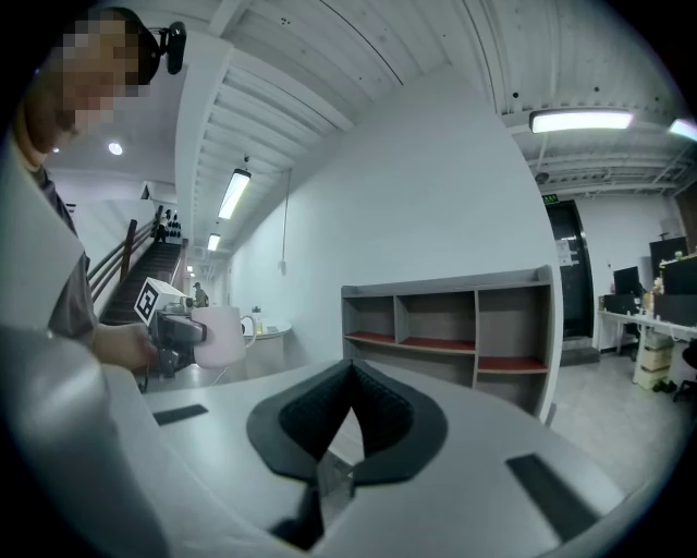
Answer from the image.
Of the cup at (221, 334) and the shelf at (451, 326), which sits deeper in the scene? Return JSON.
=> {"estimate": "shelf"}
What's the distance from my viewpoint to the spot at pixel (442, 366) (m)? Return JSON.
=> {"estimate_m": 0.632}
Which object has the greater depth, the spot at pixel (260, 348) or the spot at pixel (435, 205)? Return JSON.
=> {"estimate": "spot at pixel (260, 348)"}
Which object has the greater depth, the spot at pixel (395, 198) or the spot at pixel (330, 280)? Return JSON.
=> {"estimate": "spot at pixel (330, 280)"}
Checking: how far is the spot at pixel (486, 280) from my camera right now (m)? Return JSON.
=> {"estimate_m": 0.544}
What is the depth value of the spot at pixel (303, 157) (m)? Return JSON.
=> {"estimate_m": 1.655}
